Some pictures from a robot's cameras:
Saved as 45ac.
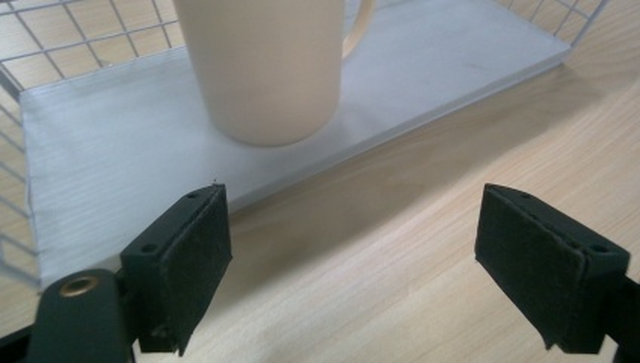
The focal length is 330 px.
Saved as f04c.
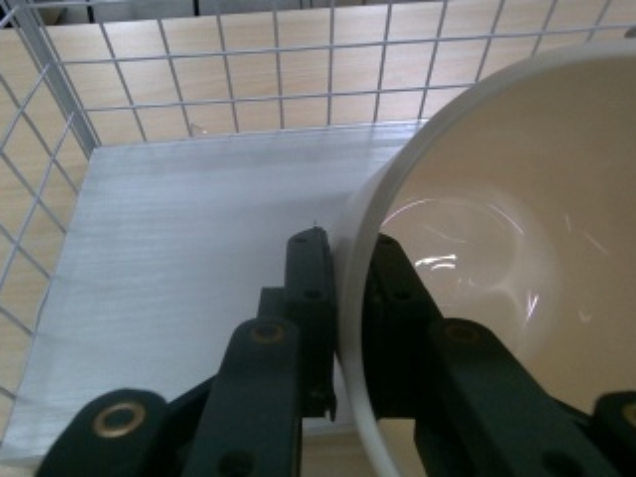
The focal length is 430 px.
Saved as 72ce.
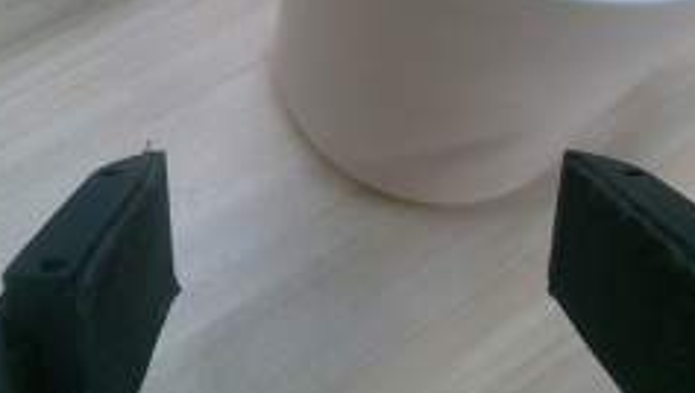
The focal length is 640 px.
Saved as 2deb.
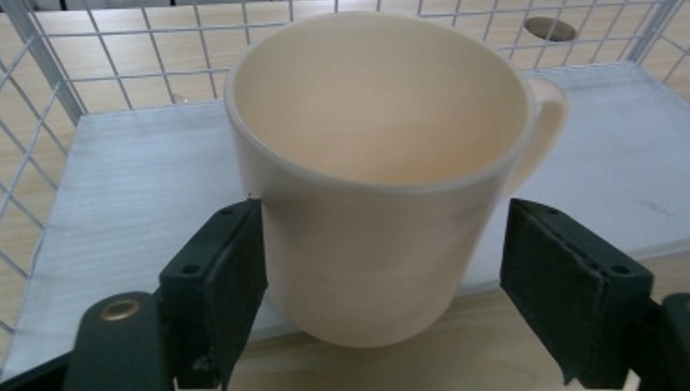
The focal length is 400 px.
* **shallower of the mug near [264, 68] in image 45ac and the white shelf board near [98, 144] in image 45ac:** The mug
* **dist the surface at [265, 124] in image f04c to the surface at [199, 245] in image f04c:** 0.10 meters
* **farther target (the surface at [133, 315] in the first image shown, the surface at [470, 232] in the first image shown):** The surface at [470, 232] in the first image shown
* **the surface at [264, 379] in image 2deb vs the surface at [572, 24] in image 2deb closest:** The surface at [264, 379] in image 2deb
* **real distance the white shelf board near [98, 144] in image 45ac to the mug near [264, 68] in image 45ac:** 0.12 meters
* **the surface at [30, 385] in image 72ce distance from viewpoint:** 0.07 meters
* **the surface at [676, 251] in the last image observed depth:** 0.20 meters
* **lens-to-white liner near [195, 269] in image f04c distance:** 0.18 meters
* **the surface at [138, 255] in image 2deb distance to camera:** 0.17 meters
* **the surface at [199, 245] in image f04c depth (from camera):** 0.19 meters
